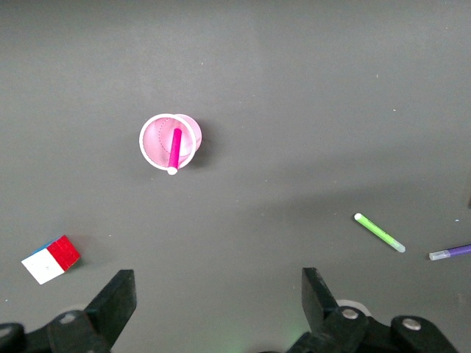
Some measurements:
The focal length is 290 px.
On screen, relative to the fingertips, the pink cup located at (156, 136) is higher.
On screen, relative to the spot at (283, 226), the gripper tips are lower.
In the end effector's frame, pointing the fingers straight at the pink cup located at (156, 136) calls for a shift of 13.8 centimeters to the left and 10.9 centimeters up.
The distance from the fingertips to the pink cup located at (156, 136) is 40.3 centimeters.
